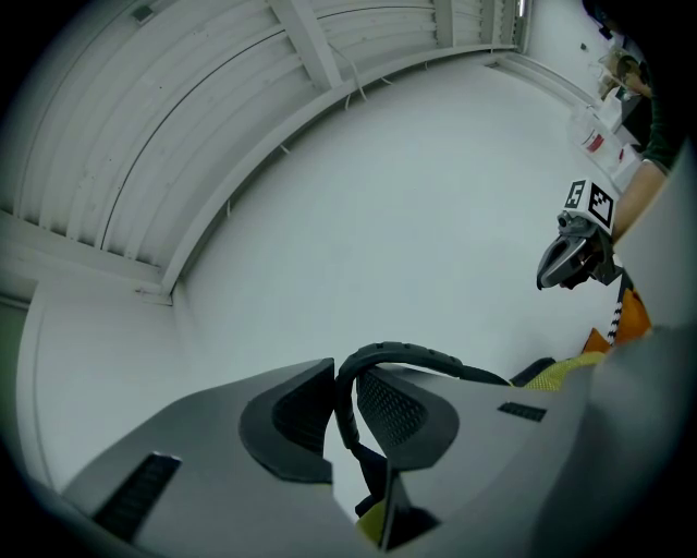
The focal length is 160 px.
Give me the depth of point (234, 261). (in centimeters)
approximately 77.2 centimeters
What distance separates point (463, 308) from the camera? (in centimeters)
approximately 46.6 centimeters
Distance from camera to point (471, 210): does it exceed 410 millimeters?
yes
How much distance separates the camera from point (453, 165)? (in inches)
approximately 22.0 inches
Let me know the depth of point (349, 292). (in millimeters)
approximately 580 millimeters
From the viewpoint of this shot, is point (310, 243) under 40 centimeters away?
no
